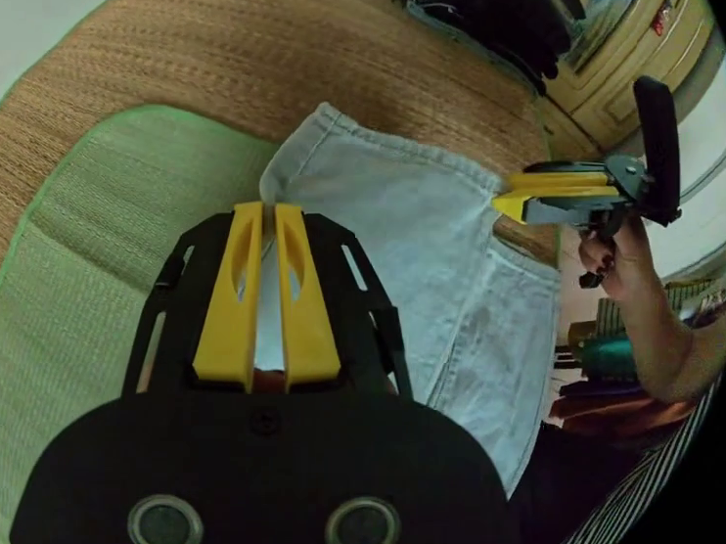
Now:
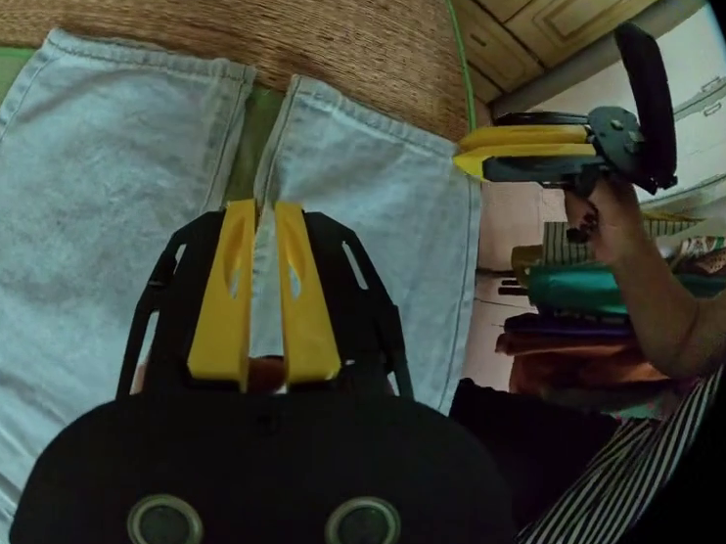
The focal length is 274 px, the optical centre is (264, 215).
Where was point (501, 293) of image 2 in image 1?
[557, 367]
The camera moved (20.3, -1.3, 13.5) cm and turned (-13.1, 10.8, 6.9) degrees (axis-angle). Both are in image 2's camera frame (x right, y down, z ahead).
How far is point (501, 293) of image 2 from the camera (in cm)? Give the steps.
In image 1: (557, 367)
Lens distortion: too large to triangulate
Depth by eye ≈ 110.6 cm
